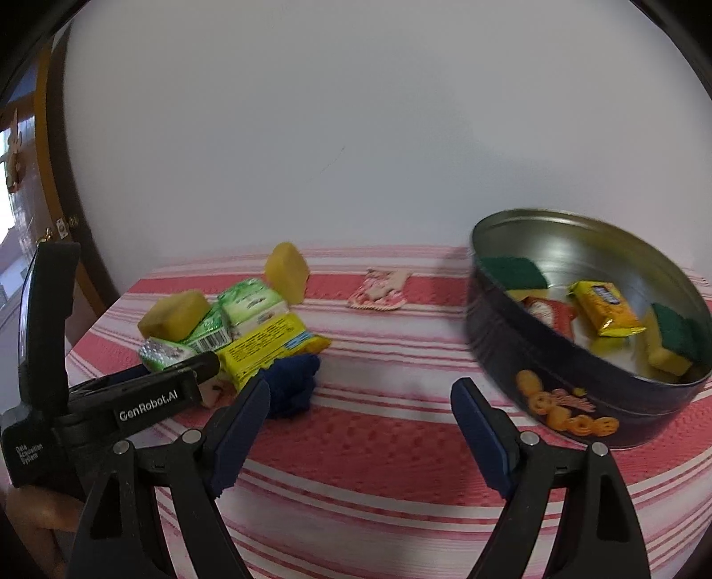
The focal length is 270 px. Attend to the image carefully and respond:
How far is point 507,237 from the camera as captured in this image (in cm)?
26.3

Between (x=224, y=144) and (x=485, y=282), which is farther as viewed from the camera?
(x=224, y=144)

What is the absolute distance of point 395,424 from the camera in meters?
0.159

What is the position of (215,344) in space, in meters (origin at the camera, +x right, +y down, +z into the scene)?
(-0.132, 0.035, 0.225)

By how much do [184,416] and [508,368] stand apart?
239 millimetres

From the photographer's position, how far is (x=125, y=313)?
332mm

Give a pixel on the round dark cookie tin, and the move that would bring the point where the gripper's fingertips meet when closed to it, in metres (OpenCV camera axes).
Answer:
[579, 392], offset (0.114, 0.009, -0.024)

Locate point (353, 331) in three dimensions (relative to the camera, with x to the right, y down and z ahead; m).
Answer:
(-0.005, 0.021, 0.235)

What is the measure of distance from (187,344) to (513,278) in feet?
0.971

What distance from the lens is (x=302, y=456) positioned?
147 millimetres

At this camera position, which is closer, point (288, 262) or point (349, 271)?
point (288, 262)

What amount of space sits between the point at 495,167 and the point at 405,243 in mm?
163

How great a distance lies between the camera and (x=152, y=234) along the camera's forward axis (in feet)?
1.471

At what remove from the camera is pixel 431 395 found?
0.173m

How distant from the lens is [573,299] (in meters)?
0.221

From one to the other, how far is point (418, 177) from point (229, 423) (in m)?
0.327

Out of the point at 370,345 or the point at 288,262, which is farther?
the point at 288,262

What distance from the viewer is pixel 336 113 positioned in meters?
0.276
